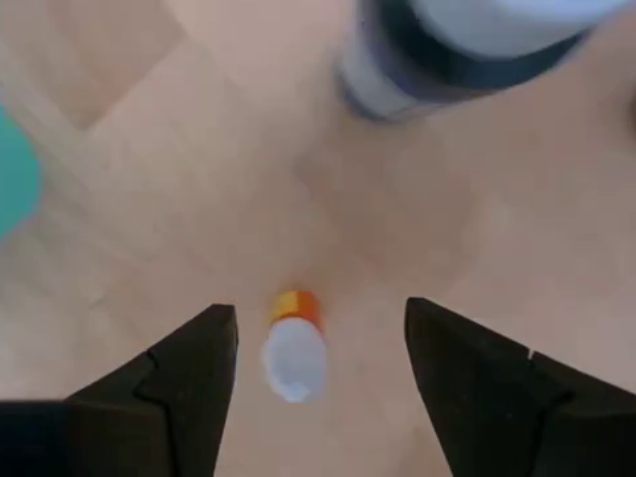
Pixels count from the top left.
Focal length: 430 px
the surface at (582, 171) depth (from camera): 138 mm
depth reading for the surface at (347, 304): 146 mm
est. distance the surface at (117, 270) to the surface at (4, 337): 52 mm
